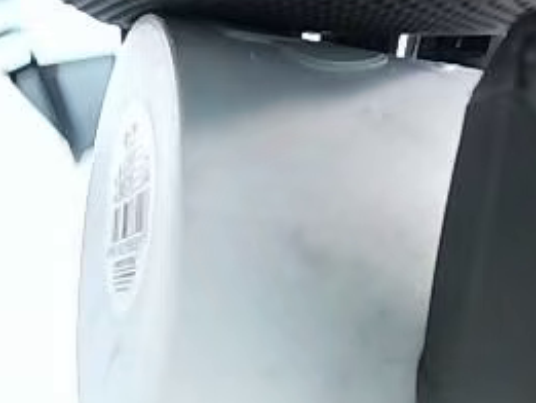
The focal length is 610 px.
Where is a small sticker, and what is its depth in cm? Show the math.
Pixel: (134, 155)
Edges: (126, 305), (135, 110)
Apparent span = √((135 − 126)² + (305 − 110)²) = 195 px
Physical span ≈ 2.8 cm
Depth = focal length × physical span / apparent span = 610 × 2.8 / 195 = 8.8 cm
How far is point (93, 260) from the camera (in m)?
0.102
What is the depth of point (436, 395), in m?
0.070
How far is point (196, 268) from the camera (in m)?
0.071
